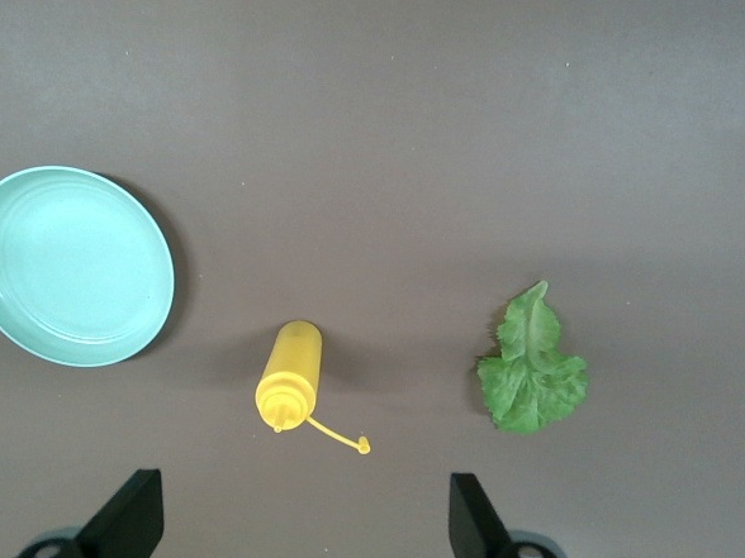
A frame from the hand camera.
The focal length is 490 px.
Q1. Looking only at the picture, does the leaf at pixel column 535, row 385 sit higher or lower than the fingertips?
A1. higher

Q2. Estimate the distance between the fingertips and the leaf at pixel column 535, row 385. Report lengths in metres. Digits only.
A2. 0.422

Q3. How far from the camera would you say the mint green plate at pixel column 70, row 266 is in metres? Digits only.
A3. 0.487

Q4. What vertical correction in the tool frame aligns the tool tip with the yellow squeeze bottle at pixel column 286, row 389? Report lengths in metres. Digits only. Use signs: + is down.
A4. 0.028

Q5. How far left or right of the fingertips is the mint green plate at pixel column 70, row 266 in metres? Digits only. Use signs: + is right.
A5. -0.258

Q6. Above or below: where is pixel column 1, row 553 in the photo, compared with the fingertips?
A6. below

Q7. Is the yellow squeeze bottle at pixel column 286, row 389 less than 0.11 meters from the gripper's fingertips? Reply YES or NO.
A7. NO

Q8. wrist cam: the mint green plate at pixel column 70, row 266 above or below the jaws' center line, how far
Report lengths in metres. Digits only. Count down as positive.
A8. -0.061

